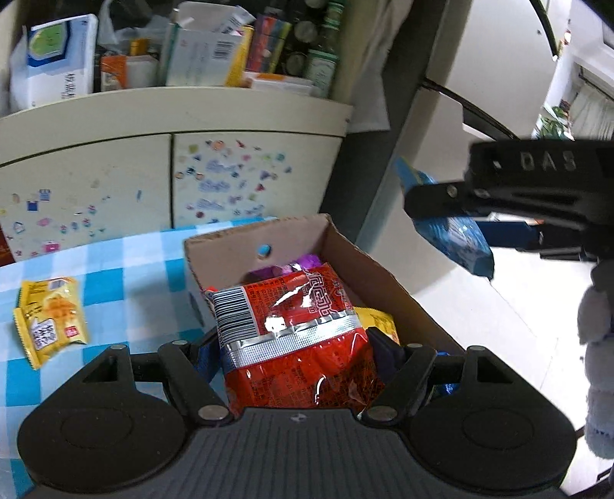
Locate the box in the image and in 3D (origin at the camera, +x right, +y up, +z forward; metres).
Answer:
(368, 265), at (0.085, -0.002, 0.337)

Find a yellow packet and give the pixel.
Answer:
(50,319)

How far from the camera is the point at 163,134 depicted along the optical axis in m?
0.292

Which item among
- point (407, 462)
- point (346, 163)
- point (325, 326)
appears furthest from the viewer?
point (346, 163)

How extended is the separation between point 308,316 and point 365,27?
446mm

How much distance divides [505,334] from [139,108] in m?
1.174

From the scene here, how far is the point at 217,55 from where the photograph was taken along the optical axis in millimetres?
251

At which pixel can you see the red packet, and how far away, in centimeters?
[296,346], 11.4 centimeters

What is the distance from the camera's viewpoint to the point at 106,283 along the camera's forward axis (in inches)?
11.36

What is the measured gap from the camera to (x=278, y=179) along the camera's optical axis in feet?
1.414

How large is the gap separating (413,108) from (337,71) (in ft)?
0.451

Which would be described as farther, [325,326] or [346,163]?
[346,163]

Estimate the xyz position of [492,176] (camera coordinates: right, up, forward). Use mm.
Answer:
(63, 28, 74)

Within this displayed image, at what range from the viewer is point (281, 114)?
0.354 meters

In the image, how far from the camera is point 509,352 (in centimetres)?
75.7

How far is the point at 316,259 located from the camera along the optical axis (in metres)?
0.348

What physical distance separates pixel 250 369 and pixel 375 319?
0.207 metres

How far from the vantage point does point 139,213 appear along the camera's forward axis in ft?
1.127

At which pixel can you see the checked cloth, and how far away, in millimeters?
(127, 269), 314 millimeters

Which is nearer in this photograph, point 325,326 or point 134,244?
point 325,326

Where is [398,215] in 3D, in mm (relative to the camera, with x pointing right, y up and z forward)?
(178, 87, 481)
